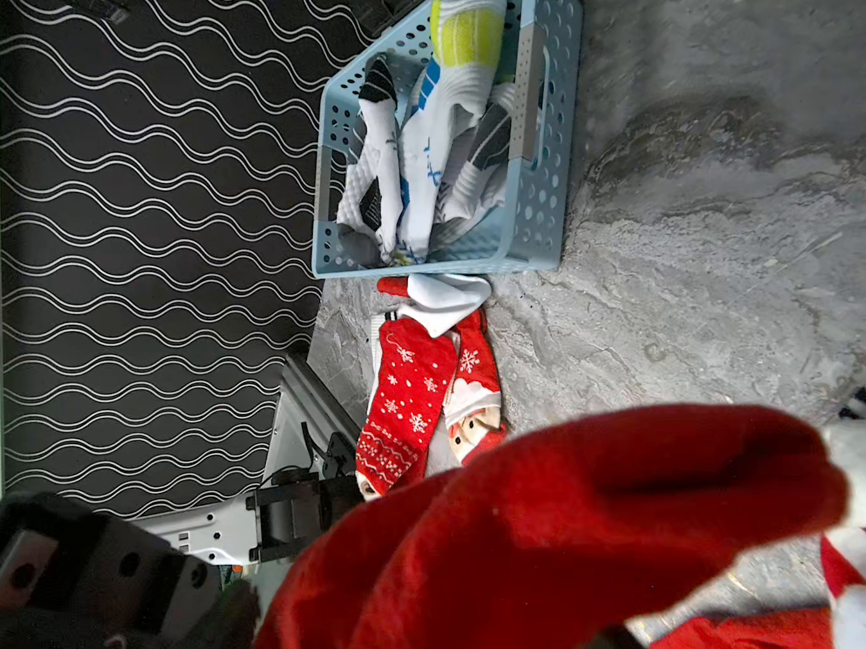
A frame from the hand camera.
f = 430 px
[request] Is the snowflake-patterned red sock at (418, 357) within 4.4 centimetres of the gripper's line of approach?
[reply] No.
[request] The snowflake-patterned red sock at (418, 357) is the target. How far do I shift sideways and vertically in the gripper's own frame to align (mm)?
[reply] 5 millimetres to the right, 108 millimetres down.
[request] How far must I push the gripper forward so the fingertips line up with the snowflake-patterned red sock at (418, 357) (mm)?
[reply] ~332 millimetres.
